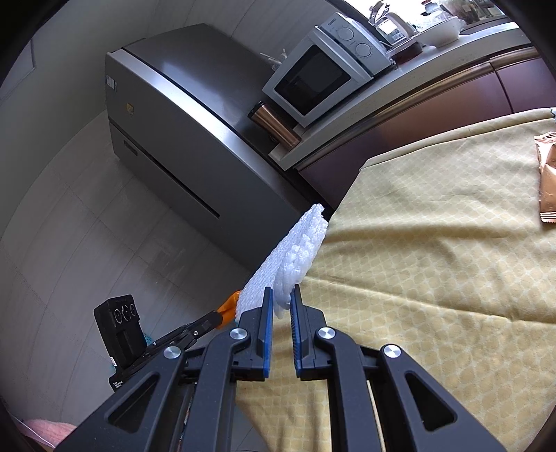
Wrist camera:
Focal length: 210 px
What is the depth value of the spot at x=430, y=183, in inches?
7.9 inches
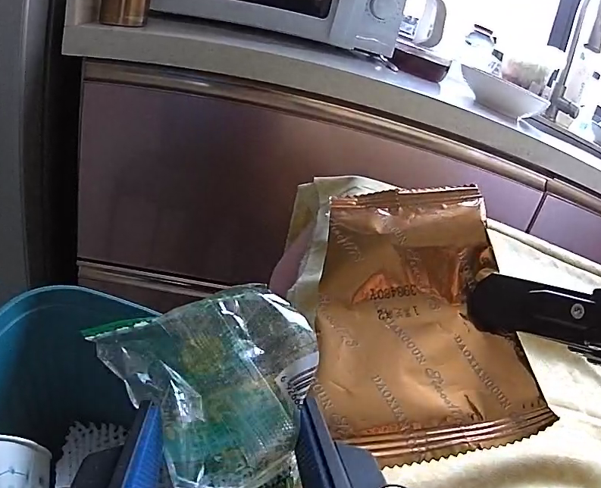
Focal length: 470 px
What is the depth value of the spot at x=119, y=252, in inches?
26.8 inches
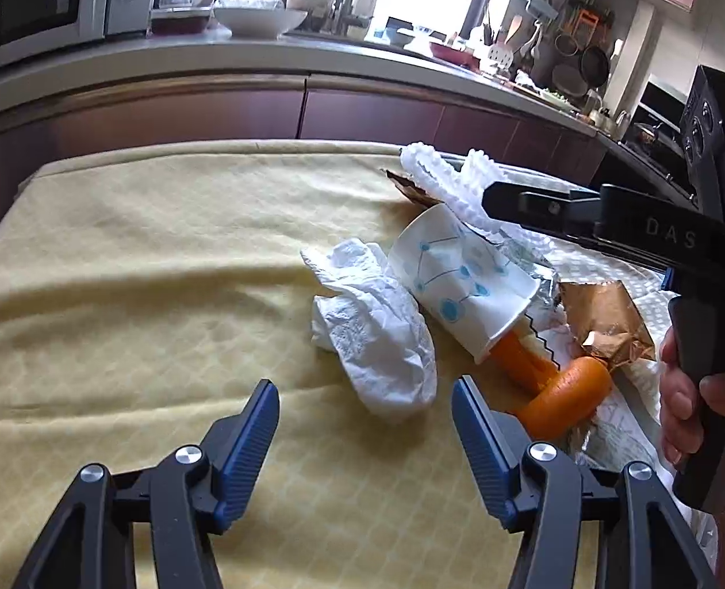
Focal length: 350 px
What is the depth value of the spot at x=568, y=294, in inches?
8.7 inches
